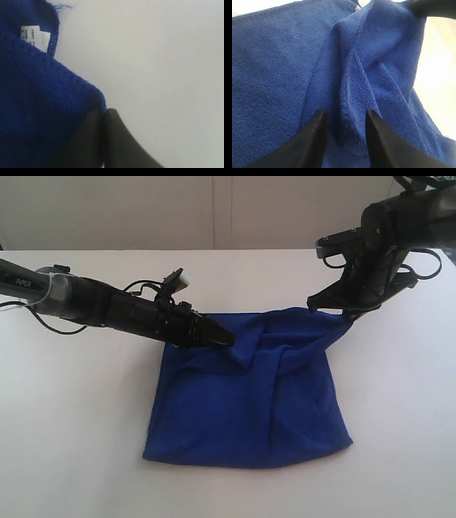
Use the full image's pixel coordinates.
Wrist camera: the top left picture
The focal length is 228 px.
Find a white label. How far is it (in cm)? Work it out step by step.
Location: (36, 37)
Opposite edges: (21, 27), (48, 43)
Size in pixels = √((48 - 21)² + (43 - 27)²) = 31 px
Physical size ≈ 2.1 cm
Depth = focal length × physical size / size in pixels = 228 × 2.1 / 31 = 15.4 cm
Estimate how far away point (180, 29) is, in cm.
19.0
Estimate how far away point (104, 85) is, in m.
0.18
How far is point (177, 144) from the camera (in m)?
0.19
